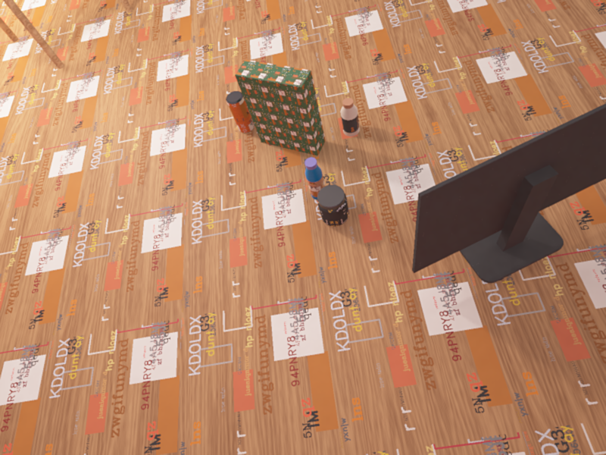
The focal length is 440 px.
From the lens, the bottle at 313,177 is about 1.14 metres away.
In camera coordinates, the monitor at 510,200 has a depth of 0.90 metres.
distance from the monitor at 510,200 to the box at 282,105 is roughly 0.61 metres
Point 376,117 lies at roughly 1.34 metres from the camera.
The box at 282,105 is at a depth of 1.17 metres.
The vector from the bottle at 313,177 to point 283,53 has a length of 0.66 metres.
